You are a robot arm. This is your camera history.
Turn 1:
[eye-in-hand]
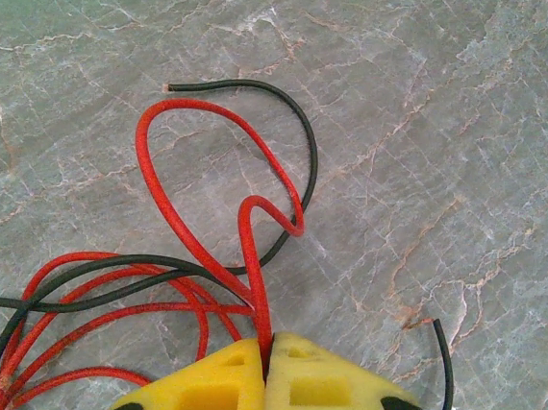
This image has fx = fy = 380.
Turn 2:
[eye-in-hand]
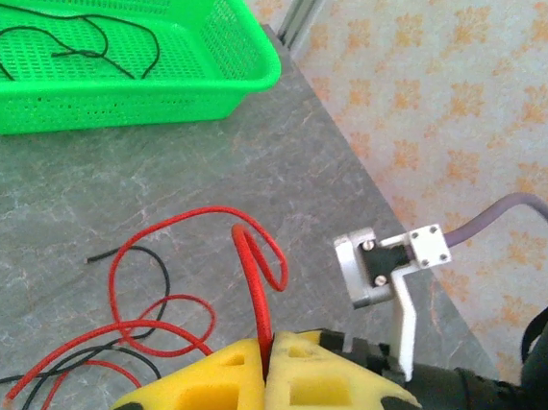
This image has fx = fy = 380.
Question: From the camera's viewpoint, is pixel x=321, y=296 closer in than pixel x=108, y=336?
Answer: No

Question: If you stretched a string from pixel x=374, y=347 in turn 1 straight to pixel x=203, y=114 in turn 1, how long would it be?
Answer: Around 5.2 in

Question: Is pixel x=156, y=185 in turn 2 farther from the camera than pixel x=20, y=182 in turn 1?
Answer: Yes

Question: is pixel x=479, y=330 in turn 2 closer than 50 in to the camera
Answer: Yes

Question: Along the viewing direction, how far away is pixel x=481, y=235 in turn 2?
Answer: Around 21.5 in

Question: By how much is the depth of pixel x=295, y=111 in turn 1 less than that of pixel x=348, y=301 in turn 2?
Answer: 10.5 in

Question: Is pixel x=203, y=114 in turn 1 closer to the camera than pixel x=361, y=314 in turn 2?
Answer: Yes

